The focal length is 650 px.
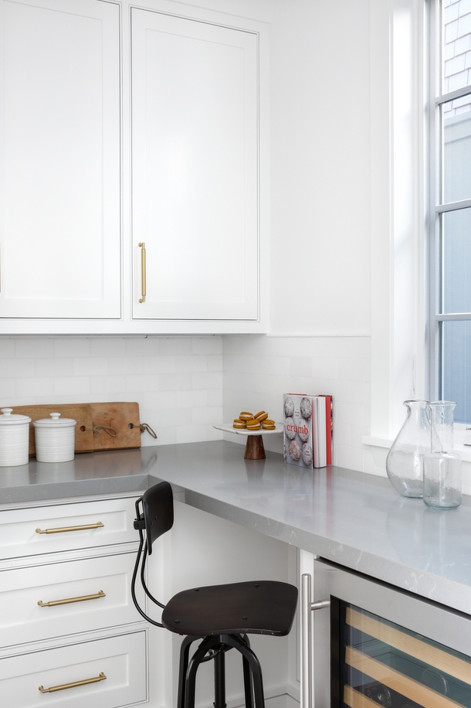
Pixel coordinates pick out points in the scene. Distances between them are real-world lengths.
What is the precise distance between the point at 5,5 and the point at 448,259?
1.74 meters

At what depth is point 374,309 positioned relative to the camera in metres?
2.14

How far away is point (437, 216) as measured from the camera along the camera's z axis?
2.07m

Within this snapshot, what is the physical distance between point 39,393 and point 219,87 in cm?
145

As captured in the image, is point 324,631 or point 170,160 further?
point 170,160

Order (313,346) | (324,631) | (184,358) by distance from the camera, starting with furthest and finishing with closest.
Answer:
(184,358)
(313,346)
(324,631)

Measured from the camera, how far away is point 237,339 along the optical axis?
2.97 meters

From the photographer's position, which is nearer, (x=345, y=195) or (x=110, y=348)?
(x=345, y=195)

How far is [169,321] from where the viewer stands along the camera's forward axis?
2.55 m

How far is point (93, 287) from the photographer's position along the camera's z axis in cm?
241

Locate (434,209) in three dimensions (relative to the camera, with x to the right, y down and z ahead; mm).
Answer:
(638, -464, 2078)

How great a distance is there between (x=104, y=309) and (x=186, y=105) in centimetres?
88

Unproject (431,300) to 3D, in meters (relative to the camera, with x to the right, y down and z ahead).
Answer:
(0.63, -0.17, 2.08)

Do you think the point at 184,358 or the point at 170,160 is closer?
the point at 170,160

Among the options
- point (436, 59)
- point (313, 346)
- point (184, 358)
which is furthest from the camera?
point (184, 358)

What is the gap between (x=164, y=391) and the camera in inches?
116

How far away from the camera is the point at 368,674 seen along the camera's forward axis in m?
1.37

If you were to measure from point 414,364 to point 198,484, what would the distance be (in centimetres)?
79

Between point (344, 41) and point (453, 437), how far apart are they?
1.43m

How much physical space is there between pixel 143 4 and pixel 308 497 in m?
1.93

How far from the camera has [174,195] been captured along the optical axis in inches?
101

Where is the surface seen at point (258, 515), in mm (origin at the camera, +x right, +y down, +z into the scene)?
(59, 414, 1661)

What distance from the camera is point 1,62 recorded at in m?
2.25
